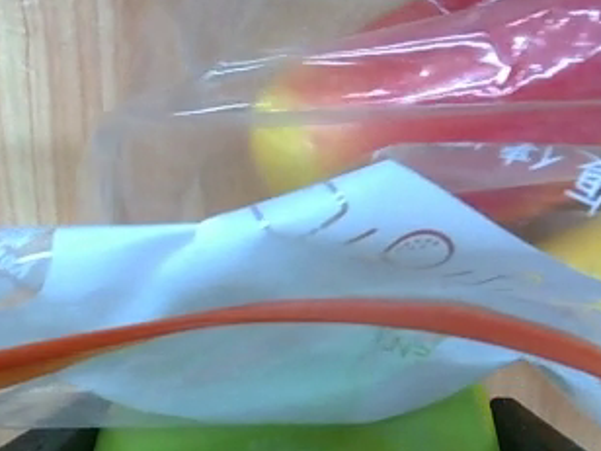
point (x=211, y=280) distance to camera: 4 in.
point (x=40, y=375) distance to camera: 4 in.
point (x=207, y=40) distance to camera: 9 in.
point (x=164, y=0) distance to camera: 9 in.
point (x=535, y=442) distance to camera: 4 in.
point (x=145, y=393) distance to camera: 4 in.
